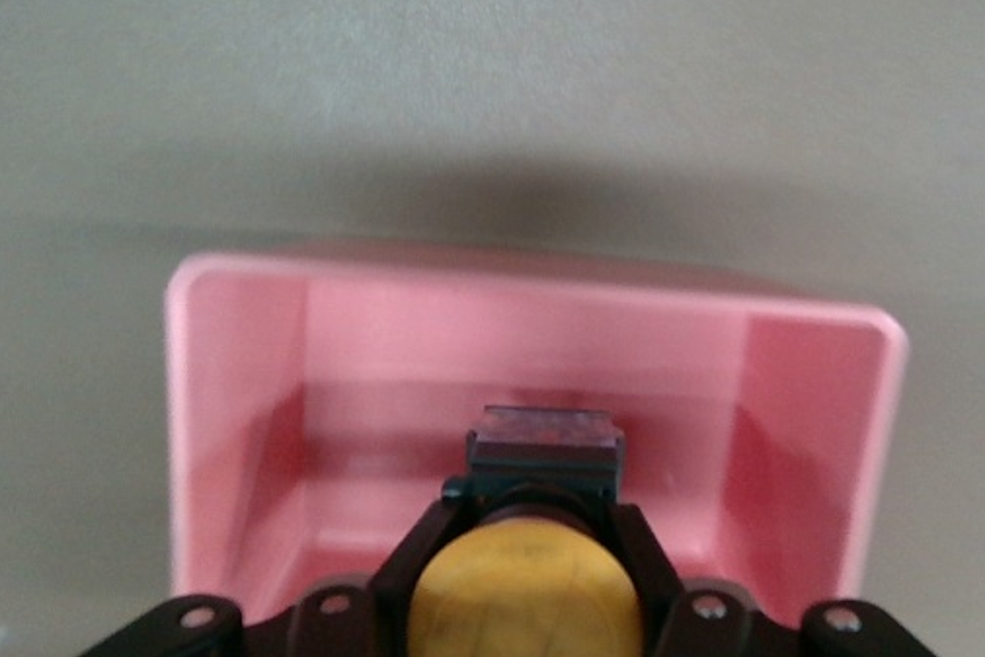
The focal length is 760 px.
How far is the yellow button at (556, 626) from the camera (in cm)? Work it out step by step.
True size ≈ 3.6 cm
Endpoints: (408, 626), (640, 626)
Apparent size = 640 − 408 = 232 px
Depth = focal length × true size / apparent size = 760 × 3.6 / 232 = 11.8 cm
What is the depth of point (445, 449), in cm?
22.3
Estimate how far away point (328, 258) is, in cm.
16.8
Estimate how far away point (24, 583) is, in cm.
21.6
